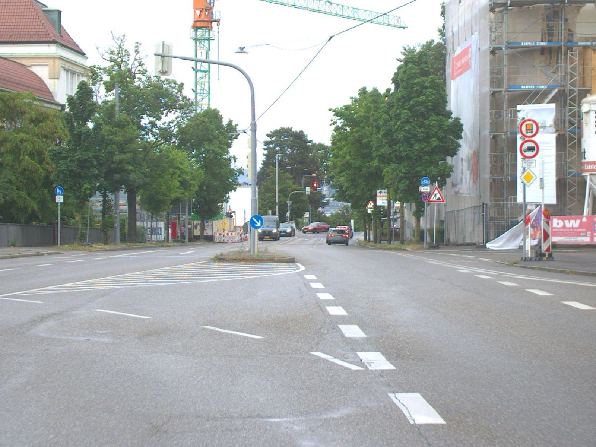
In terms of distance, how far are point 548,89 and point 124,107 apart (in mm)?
22941

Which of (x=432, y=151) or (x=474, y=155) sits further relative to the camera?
(x=474, y=155)

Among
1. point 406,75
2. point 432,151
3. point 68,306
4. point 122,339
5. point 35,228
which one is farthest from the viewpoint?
point 406,75

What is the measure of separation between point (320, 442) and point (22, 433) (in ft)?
6.45

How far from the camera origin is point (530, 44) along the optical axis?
193ft

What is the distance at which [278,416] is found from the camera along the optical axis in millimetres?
9118

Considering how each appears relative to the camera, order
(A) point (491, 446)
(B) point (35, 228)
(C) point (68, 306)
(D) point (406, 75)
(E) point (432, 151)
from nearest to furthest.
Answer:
(A) point (491, 446) → (C) point (68, 306) → (E) point (432, 151) → (B) point (35, 228) → (D) point (406, 75)

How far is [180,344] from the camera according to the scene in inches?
550

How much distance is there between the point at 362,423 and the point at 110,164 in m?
54.1

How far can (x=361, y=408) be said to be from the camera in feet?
31.5

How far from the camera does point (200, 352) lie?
1291cm

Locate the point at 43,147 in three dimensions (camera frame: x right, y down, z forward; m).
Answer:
(-13.00, -3.86, 65.08)

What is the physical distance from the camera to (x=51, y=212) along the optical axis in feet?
211

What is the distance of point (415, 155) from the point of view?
6140 cm

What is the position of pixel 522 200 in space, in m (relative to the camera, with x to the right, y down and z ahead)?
(10.82, -1.11, 61.62)

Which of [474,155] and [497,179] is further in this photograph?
[474,155]

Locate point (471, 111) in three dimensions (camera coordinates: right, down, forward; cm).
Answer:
(934, -599, 6877)

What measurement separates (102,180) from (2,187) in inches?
209

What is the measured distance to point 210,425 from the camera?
8858 mm

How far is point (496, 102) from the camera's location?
6018cm

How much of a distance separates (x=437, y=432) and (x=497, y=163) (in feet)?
171

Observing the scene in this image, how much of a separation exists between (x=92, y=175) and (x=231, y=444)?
54.0 meters

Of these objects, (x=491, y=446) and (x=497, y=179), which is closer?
(x=491, y=446)
